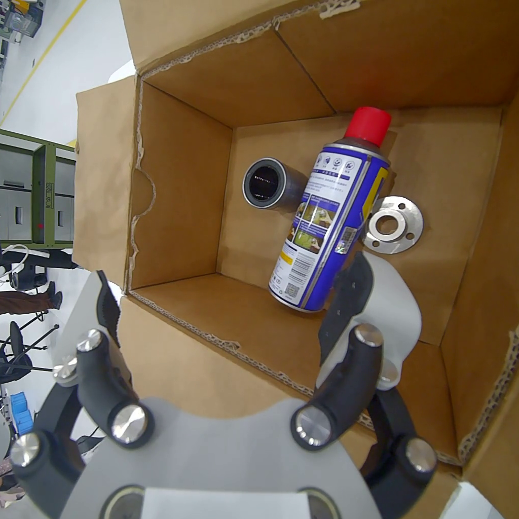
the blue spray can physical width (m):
0.062
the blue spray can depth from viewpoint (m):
0.202
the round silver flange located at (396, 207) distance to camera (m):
0.228
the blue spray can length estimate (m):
0.198
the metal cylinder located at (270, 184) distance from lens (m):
0.262
